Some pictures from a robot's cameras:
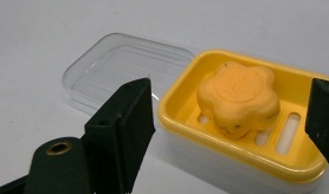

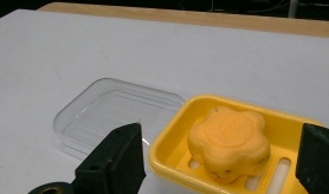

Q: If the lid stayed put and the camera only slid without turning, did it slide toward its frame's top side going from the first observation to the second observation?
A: Yes.
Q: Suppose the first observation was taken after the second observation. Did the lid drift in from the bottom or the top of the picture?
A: The bottom.
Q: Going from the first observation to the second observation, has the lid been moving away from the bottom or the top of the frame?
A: The top.
